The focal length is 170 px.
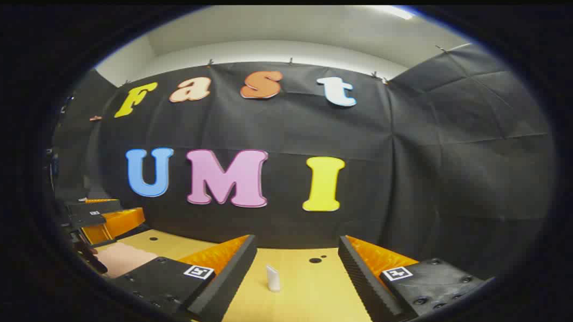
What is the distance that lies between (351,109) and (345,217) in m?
0.583

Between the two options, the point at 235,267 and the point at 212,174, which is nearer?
the point at 235,267

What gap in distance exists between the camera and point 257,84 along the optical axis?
0.710m

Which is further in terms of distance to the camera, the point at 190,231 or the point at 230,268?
the point at 190,231

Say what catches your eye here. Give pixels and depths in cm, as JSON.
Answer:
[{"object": "light wooden worktop", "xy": [297, 294], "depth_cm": 34.4}]

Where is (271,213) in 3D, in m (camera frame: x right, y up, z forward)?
(-0.068, -0.258, 0.678)

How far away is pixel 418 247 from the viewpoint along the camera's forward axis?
44.5cm

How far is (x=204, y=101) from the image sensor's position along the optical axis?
692mm

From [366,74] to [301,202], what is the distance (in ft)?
2.930

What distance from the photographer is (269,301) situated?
0.996 feet

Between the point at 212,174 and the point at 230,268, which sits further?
the point at 212,174

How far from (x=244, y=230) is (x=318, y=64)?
3.491 ft

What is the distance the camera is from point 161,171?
646mm

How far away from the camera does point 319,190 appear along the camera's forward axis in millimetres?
684

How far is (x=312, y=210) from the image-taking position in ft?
2.235

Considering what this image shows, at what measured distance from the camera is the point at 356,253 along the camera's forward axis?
3.65 inches

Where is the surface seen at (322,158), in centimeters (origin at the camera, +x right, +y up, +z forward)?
(15.3, 1.2, 68.9)

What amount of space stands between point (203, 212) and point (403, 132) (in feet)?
3.541
